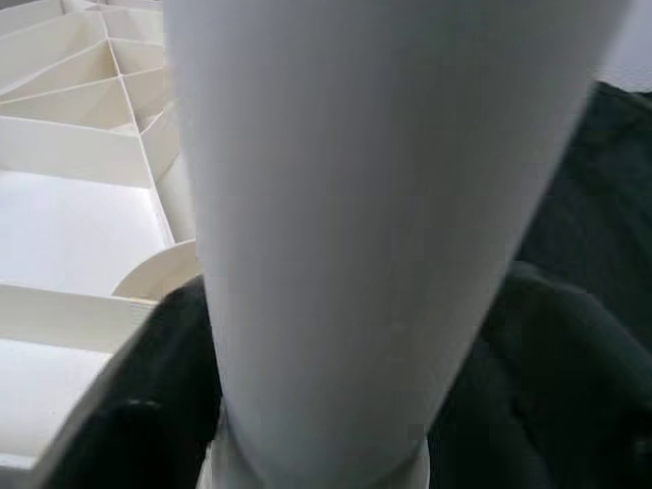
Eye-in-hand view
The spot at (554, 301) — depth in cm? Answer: 6.7 cm
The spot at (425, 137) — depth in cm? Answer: 4.2 cm
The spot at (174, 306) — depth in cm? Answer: 6.7 cm
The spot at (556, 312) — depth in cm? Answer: 6.7 cm
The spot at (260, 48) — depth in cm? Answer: 4.0 cm
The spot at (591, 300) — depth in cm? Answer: 6.6 cm
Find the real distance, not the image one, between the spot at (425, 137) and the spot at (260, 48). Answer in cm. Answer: 1.8 cm
